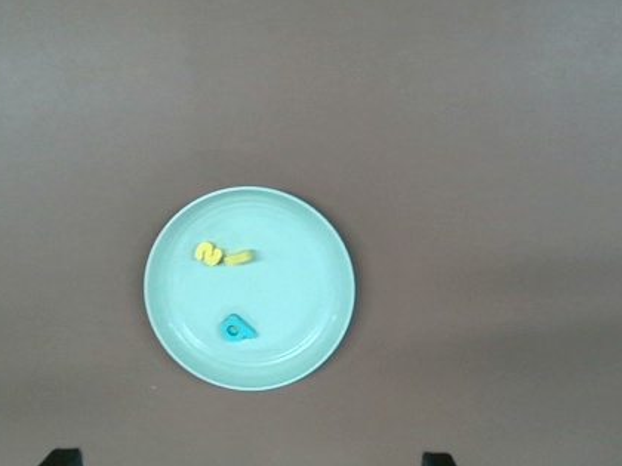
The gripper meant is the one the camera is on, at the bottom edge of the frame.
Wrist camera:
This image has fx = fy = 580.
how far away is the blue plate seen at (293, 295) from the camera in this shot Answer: 0.563 m.
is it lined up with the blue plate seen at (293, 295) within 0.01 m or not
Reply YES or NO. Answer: NO.
